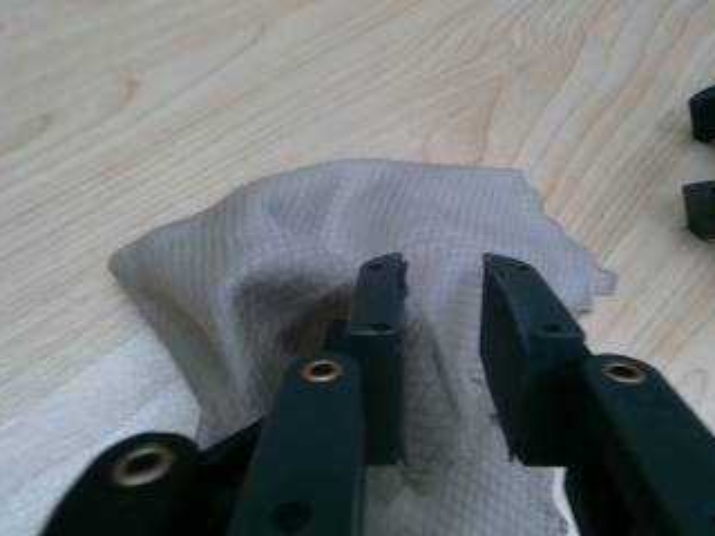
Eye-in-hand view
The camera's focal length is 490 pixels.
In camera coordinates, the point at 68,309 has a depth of 14.7 cm.
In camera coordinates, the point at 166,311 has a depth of 14.0 cm.
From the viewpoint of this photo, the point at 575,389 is 7.0 cm away.
